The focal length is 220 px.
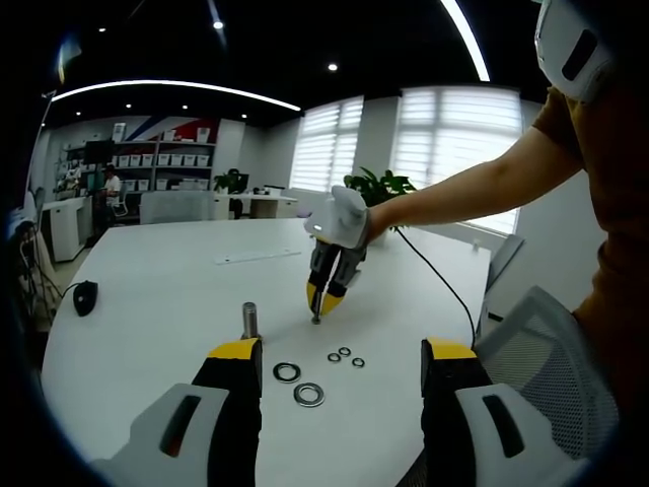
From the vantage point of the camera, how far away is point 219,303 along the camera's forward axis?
13.65 inches

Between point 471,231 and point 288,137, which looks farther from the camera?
point 288,137

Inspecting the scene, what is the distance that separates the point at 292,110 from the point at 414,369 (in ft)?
16.418

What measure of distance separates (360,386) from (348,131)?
356.2cm

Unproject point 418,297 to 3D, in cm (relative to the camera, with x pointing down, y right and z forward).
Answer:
(12.5, 22.0, 52.3)

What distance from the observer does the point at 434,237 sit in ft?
5.265

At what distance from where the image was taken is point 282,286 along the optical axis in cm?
46.8

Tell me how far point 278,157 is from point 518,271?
15.970 feet

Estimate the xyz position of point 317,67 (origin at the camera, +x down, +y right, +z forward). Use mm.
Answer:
(-2951, -266, 2537)

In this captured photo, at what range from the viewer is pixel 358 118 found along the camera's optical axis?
9.667 feet

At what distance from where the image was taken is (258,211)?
3274 millimetres

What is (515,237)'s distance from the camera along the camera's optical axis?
2.845 feet

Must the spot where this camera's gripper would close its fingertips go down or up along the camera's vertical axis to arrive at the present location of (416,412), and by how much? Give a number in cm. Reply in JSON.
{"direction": "down", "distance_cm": 13.8}

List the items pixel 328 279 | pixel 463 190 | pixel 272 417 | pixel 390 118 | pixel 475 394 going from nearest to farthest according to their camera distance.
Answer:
pixel 475 394, pixel 272 417, pixel 463 190, pixel 328 279, pixel 390 118

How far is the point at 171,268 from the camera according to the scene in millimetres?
423

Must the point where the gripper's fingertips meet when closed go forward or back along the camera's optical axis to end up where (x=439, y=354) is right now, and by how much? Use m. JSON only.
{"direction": "back", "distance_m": 0.029}

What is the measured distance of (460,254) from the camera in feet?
3.794

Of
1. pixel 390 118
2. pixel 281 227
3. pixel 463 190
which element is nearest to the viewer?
pixel 463 190

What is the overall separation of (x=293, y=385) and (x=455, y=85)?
3.109m

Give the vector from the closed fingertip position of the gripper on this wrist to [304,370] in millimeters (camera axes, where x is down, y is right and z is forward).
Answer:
(98, -42, 130)

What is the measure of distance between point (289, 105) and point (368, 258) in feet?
14.128

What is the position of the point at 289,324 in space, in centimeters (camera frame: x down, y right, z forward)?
(12.4, -7.5, 33.9)

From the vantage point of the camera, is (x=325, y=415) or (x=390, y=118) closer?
(x=325, y=415)

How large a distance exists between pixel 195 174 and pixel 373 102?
12.622 ft

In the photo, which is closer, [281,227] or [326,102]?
[281,227]

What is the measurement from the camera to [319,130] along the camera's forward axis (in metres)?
3.569

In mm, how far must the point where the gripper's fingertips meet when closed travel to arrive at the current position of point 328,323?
258
